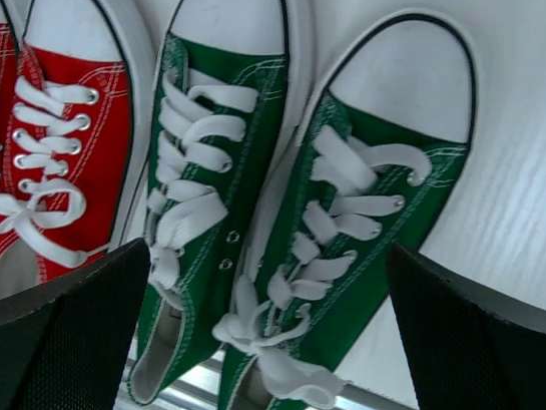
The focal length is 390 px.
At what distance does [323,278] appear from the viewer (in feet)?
0.595

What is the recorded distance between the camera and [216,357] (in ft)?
0.954

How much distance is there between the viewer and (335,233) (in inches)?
7.13

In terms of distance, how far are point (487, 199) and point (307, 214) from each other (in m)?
0.108

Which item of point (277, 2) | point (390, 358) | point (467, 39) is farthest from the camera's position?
point (390, 358)

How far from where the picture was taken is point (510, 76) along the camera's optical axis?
0.202 meters

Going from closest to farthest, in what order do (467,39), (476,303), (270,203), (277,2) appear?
(476,303)
(467,39)
(277,2)
(270,203)

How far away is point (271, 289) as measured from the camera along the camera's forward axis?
17.8 cm

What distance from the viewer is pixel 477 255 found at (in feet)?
0.731

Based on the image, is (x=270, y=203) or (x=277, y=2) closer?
(x=277, y=2)

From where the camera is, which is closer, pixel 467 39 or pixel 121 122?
pixel 467 39

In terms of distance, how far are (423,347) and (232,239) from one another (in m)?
0.133

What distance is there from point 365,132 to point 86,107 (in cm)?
16.5

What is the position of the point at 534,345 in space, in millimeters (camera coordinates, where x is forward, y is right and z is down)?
(66, 44, 24)

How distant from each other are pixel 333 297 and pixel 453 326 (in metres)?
0.106

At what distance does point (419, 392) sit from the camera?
0.118m

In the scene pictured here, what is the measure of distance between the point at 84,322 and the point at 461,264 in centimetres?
20.2

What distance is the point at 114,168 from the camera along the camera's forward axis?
0.249m

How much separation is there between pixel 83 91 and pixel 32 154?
5.4 cm

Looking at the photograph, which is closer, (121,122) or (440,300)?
(440,300)

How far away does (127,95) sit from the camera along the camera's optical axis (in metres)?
0.238

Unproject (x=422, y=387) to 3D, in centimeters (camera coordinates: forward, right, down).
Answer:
(11.5, 4.4, 5.4)

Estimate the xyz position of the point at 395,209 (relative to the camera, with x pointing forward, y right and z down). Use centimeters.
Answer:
(18.8, 5.9, 0.2)
